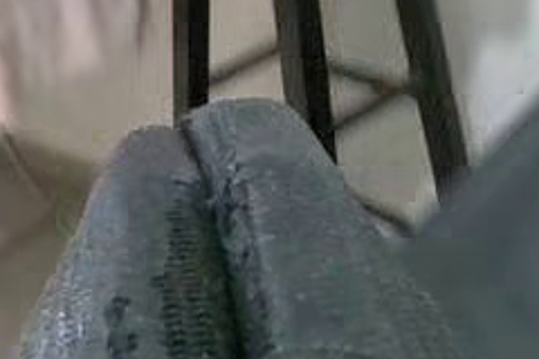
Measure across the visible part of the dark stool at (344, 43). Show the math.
True size: about 26.5 cm
Edge pixels: (173, 71), (439, 29)
Size in the image = sqrt((439 - 173)^2 + (71 - 29)^2) = 269 px
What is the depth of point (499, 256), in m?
0.30
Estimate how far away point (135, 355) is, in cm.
6.1
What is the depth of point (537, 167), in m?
0.34
